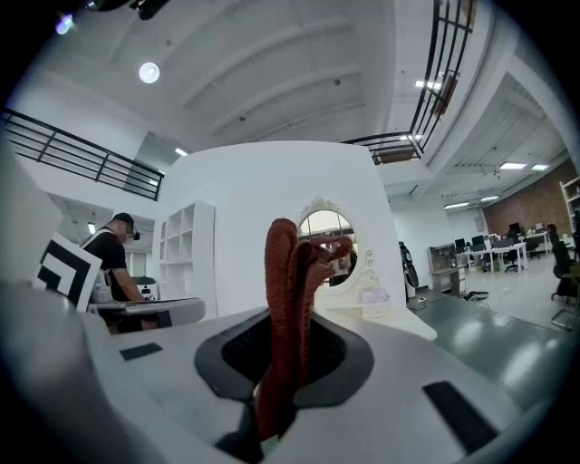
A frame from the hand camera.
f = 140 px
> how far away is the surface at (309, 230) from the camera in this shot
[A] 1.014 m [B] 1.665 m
[A]
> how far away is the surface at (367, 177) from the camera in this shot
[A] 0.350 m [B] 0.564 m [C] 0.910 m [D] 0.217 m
[C]
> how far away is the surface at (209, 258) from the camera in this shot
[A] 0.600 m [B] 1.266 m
[B]
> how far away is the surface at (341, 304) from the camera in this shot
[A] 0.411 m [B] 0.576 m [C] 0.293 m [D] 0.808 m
[D]
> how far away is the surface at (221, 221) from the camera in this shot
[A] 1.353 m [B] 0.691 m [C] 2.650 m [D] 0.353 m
[A]
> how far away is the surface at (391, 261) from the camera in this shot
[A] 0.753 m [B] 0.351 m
[A]
